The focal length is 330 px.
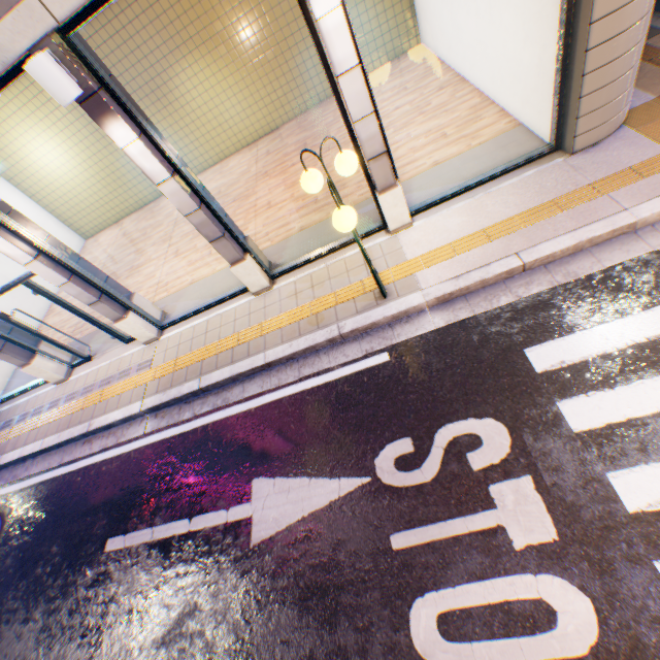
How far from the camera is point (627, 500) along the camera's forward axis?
2.99 m

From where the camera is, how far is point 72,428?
6.85 meters

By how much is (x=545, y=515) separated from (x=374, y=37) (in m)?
12.1

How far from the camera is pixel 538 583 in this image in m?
2.95

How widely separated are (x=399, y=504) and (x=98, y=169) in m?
13.8

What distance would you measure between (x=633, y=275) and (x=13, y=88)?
1514 cm

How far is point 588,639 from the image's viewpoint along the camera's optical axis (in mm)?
2660

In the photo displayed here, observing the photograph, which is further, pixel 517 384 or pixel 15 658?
pixel 15 658

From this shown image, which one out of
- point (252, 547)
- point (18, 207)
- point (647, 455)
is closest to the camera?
point (647, 455)

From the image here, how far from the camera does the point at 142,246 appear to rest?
10609mm

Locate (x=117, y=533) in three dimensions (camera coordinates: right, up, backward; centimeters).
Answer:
(-335, -320, -519)

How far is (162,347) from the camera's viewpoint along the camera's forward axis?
7.07 metres

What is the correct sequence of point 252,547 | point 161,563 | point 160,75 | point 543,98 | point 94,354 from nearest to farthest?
point 252,547
point 161,563
point 543,98
point 94,354
point 160,75

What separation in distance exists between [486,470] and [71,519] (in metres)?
6.82

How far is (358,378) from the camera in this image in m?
4.86

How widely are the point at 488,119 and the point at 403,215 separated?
10.2ft

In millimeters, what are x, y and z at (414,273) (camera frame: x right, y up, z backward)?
(1328, 888, -5215)

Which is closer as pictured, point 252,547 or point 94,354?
point 252,547

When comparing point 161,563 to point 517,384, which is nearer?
point 517,384

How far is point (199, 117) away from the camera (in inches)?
414

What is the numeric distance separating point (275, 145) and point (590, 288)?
31.7ft

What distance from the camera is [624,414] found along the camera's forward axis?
3.34 metres

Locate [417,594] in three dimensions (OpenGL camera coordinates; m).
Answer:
(0.86, -2.61, -3.26)
